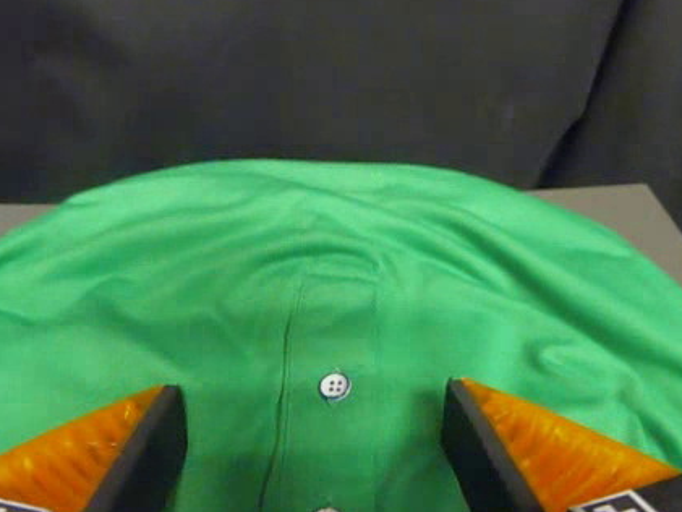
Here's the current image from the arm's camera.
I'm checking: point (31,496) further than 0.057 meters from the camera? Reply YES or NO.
YES.
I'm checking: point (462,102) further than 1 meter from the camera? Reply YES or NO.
NO.
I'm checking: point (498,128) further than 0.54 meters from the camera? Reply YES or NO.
YES.
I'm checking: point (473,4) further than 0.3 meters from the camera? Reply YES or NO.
YES.
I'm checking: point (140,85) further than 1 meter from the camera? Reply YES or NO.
NO.
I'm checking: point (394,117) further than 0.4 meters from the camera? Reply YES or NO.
YES.
